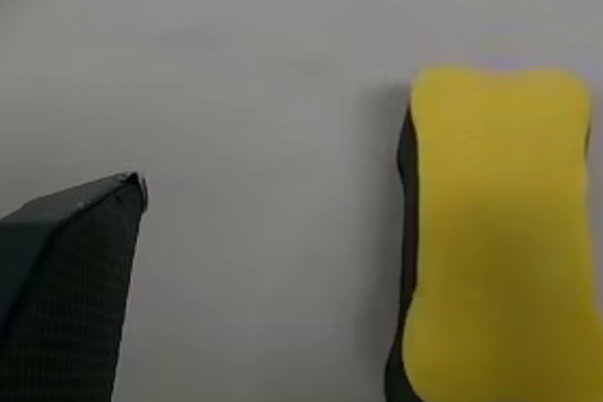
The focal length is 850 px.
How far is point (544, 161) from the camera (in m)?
0.162
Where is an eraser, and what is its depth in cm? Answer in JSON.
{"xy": [499, 249], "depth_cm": 15.2}
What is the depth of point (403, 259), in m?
0.161
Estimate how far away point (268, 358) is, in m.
0.157
